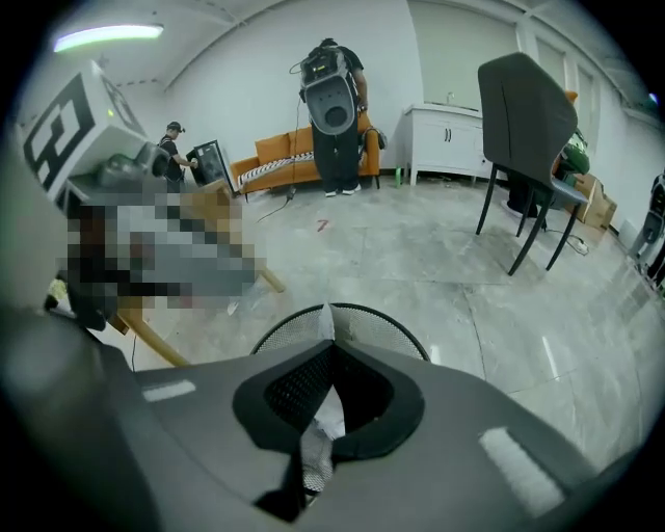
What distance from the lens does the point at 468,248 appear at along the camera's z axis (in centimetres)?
63.2

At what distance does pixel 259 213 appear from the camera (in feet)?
4.552

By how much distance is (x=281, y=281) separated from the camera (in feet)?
2.170

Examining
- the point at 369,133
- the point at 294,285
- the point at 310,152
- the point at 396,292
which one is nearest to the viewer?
the point at 396,292

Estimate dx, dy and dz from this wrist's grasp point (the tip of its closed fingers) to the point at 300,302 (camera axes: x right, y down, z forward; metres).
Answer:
(-0.120, 0.093, 0.453)

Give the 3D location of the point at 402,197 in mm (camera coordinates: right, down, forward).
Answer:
(551, -534, 1178)

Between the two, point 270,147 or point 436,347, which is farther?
point 270,147

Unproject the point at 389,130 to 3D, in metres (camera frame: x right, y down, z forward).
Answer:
(0.623, -1.543, 1.452)

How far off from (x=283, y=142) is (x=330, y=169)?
959mm

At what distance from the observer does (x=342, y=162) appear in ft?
3.911

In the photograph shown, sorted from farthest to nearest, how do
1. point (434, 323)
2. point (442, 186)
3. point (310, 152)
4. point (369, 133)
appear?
point (310, 152) → point (442, 186) → point (369, 133) → point (434, 323)

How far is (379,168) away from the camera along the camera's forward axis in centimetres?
179.6

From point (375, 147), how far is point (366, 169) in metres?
0.216

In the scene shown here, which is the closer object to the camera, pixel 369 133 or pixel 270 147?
pixel 369 133

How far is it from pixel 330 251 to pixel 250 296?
418 mm

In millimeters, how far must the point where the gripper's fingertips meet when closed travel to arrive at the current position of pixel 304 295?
494

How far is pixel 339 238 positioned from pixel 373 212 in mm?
368

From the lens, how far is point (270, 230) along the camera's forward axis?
105.7cm

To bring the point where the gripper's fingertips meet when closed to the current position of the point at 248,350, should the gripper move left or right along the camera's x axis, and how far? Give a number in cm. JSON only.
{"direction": "left", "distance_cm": 27.8}

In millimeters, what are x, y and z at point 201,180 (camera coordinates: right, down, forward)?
(-2247, -1386, 1969)

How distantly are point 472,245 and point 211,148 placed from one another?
130.11 inches

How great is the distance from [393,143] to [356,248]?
1.676 m

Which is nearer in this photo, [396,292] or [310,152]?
[396,292]

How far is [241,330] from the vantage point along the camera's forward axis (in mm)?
495

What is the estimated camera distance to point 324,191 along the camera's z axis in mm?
1425

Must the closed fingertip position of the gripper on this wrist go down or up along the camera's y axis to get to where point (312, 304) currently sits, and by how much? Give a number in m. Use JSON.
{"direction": "down", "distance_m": 0.096}

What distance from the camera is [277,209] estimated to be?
1372mm
